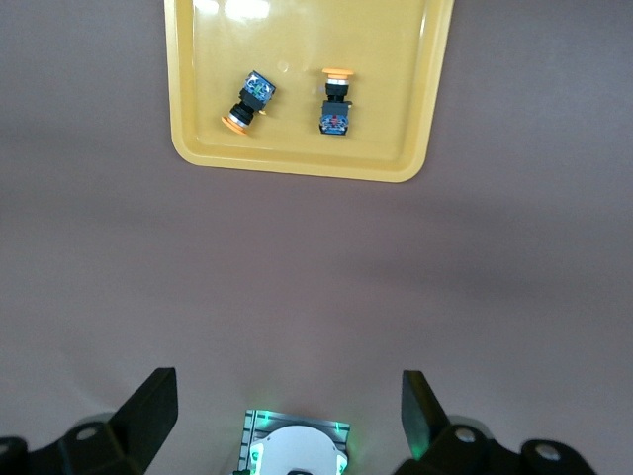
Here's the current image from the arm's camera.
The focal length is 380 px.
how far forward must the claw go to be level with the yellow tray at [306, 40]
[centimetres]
35.0 cm

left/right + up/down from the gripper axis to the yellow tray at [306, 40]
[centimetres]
Left by 0.2 cm; up by 27.2 cm

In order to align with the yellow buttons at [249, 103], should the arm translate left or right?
Left

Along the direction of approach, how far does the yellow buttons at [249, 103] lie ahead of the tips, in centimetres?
34.2 cm

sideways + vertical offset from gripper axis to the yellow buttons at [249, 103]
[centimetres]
Left by 7.3 cm; up by 19.2 cm

